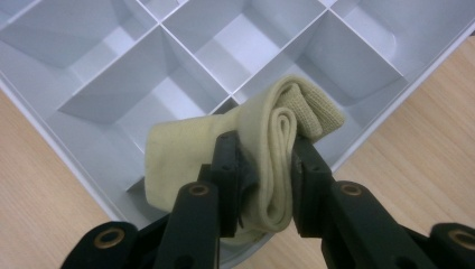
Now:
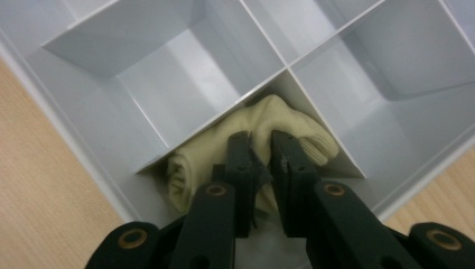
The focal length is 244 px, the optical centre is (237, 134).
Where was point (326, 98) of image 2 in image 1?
hidden
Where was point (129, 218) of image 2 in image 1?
[118, 219]
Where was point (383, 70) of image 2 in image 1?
[334, 81]
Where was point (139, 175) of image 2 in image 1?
[131, 193]
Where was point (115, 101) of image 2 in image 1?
[115, 141]
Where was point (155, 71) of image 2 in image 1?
[145, 113]
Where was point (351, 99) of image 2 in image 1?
hidden
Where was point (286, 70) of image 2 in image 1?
[230, 97]
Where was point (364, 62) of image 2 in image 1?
[317, 77]
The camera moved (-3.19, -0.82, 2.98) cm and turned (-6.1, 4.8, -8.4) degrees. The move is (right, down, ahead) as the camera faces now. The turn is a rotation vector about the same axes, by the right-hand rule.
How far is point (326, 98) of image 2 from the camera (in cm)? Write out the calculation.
Same point in image 1: hidden, so can't triangulate
Estimated depth ≈ 16.5 cm
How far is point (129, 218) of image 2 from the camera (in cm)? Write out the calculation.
Same point in image 1: (118, 219)
Lens distortion: small
Corrected for the turn = (118, 219) rotated by (6.1, -4.8, 8.4) degrees = (86, 174)
Disparity in y = 174 − 218 = -44 px
Pixels from centre = 174 − 134 = 40 px
Depth = (focal length × move down − pixels from centre × move ahead) ÷ disparity = (244 × (-0.82) − 40 × 2.98) ÷ (-44) = (-200.08 − 119.2) ÷ (-44) = -319.28 ÷ (-44) = 7.3 cm
